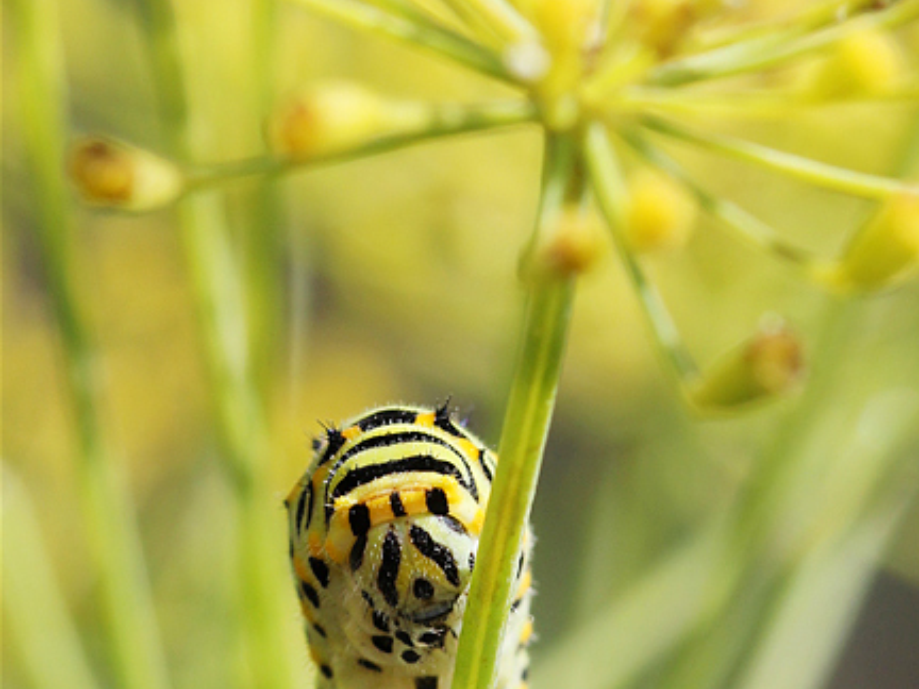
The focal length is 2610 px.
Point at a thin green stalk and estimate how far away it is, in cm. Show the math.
Position in the image: (373, 145)
Opposite edges: (177, 200), (535, 111)
Size in the image = √((535 - 177)² + (200 - 111)²) = 369 px
Actual size ≈ 1.4 cm
Distance = focal length × actual size / size in the image = 2610 × 1.4 / 369 = 9.9 cm
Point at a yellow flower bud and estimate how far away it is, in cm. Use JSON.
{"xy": [339, 120], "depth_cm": 9.5}
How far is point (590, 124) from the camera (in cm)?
10.0
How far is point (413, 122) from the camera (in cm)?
9.7
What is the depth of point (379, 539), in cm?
11.4
